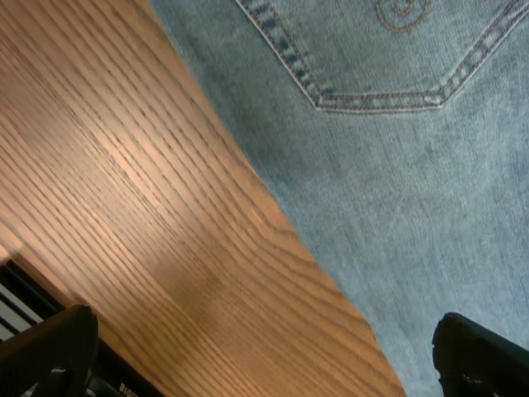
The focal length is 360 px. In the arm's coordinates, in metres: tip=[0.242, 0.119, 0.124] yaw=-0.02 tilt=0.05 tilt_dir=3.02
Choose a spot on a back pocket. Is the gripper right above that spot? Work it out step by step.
Back pocket: at (380, 55)
Spot straight below the gripper: (277, 157)
Gap right in the image ≈ 0.053 m
Gap up in the image ≈ 0.059 m
Image right, in the arm's axes = (cos(yaw), sin(yaw)) = (cos(-0.02), sin(-0.02)) = (1.000, -0.020)
Image up, in the arm's axes = (-sin(yaw), cos(yaw)) = (0.020, 1.000)
Move = gap right · image right + gap up · image up = 0.053 · (1.000, -0.020) + 0.059 · (0.020, 1.000) = (0.054, 0.058) m
Target = tip + move = (0.242, 0.119) + (0.054, 0.058) = (0.296, 0.177) m
Distance to move = √(0.054² + 0.058²) = 0.079 m
Lined up (within 0.02 m)? 0.079 ≥ 0.02, so no
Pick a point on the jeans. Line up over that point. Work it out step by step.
Jeans: at (417, 111)
Spot straight below the gripper: (277, 157)
Gap right in the image ≈ 0.077 m
Gap up in the image ≈ 0.031 m
Image right, in the arm's axes = (cos(yaw), sin(yaw)) = (cos(-0.02), sin(-0.02)) = (1.000, -0.020)
Image up, in the arm's axes = (-sin(yaw), cos(yaw)) = (0.020, 1.000)
Move = gap right · image right + gap up · image up = 0.077 · (1.000, -0.020) + 0.031 · (0.020, 1.000) = (0.078, 0.029) m
Target = tip + move = (0.242, 0.119) + (0.078, 0.029) = (0.320, 0.148) m
Distance to move = √(0.078² + 0.029²) = 0.083 m
Lined up to begin with (within 0.02 m)? 0.083 ≥ 0.02, so no
